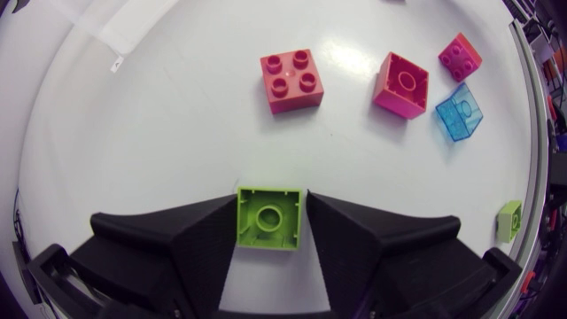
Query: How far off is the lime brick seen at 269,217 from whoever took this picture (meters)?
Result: 0.102 m
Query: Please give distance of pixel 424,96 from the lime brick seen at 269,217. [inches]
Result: 4.6 in
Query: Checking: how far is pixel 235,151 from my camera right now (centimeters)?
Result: 12.3 cm
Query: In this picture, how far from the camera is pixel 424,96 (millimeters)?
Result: 97 mm
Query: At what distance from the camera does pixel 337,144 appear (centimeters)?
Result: 11.8 cm
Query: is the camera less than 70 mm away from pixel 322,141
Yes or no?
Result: no
